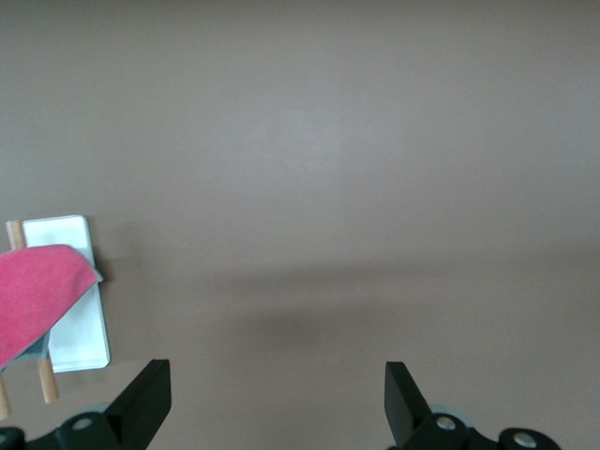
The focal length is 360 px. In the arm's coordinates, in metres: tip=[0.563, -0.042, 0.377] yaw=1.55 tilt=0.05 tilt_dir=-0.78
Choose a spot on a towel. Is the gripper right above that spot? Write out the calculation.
Towel: at (37, 293)
Spot straight below the gripper: (305, 238)
Error right in the image ≈ -0.339 m
Error up in the image ≈ -0.051 m
Image right, in the arm's axes = (cos(yaw), sin(yaw)) = (cos(1.55), sin(1.55)) = (0.021, 1.000)
Image up, in the arm's axes = (-sin(yaw), cos(yaw)) = (-1.000, 0.021)
Move = error right · image right + error up · image up = -0.339 · (0.021, 1.000) + (-0.051) · (-1.000, 0.021) = (0.044, -0.340) m
New position = tip + move = (0.563, -0.042) + (0.044, -0.340) = (0.607, -0.382) m
Distance to move = √(0.044² + (-0.340)²) = 0.343 m
Lined up (within 0.02 m)? 0.343 ≥ 0.02, so no
